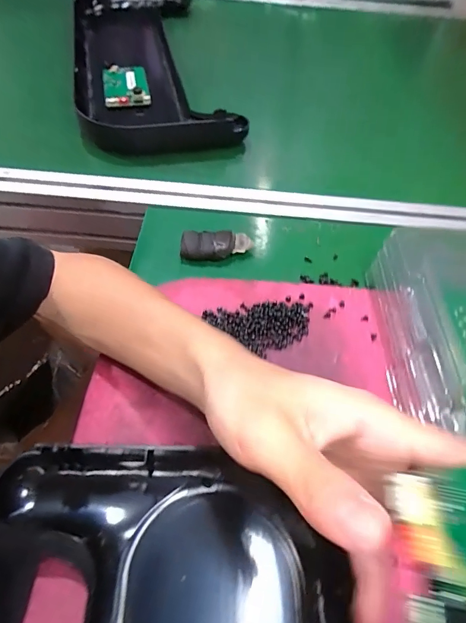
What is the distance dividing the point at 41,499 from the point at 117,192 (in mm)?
327

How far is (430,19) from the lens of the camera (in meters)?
0.87

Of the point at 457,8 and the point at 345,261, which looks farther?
the point at 457,8

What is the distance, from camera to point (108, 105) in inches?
22.16

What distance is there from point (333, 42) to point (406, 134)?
393 mm

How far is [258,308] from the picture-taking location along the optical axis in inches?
14.46

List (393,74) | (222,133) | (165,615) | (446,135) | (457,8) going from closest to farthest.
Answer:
(165,615), (222,133), (457,8), (393,74), (446,135)

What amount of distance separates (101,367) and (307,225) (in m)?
0.26

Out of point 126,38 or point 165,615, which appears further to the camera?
point 126,38

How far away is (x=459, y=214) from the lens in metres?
0.48

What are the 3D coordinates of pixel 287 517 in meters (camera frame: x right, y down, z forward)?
(0.035, 0.132, 0.271)

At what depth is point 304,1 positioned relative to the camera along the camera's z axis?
901 mm

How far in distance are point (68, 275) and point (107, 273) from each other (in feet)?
0.12

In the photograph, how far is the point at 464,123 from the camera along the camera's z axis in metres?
1.10

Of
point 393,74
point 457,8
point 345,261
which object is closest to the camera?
point 345,261

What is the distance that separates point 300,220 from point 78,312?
0.26 meters

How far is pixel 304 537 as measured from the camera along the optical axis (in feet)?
0.88

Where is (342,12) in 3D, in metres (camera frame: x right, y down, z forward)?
(0.226, -0.615, 0.838)

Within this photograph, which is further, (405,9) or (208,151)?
(405,9)

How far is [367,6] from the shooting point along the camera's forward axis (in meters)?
0.88

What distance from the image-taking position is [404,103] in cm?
109.2

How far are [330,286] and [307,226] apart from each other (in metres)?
0.09

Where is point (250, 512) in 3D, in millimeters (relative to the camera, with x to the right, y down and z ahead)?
(12, 133, 279)
